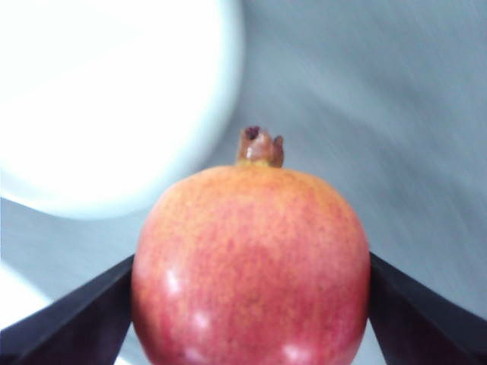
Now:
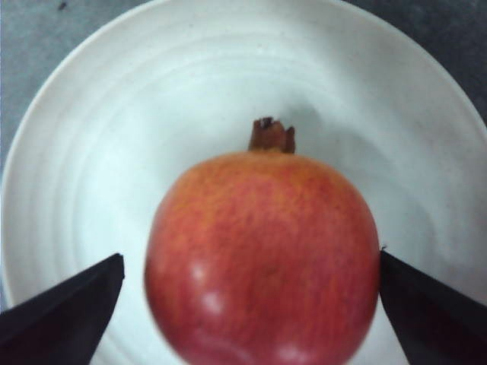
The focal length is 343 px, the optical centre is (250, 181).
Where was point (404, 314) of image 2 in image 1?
on the gripper
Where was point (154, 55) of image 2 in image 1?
out of view
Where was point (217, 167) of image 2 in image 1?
moved
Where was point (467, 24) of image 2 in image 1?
out of view
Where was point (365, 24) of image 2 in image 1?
out of view
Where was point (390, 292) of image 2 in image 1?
on the gripper
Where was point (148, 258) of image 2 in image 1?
on the gripper
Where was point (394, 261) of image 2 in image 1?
on the gripper
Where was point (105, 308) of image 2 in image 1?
on the gripper
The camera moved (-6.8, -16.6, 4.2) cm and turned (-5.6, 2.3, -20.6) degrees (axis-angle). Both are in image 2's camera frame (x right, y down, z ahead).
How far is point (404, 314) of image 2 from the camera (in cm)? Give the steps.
Same point in image 1: it moves with the camera, so can't triangulate
Depth: about 9.4 cm
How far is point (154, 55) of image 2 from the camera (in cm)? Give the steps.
Same point in image 1: out of view, so can't triangulate
Depth: about 14.1 cm
